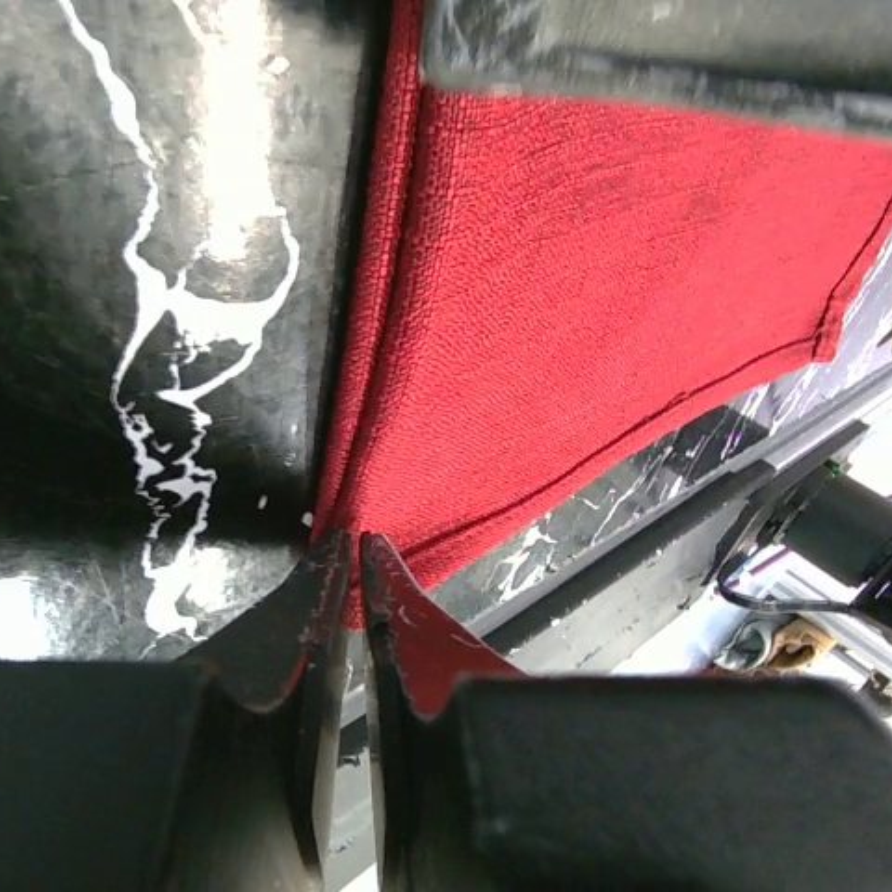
### Advance the TCP 1 in along its approach direction: would it remain short of the cloth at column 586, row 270?
yes

### Side offset from my fingertips to the cloth? Measure in inches.
right: 1.9

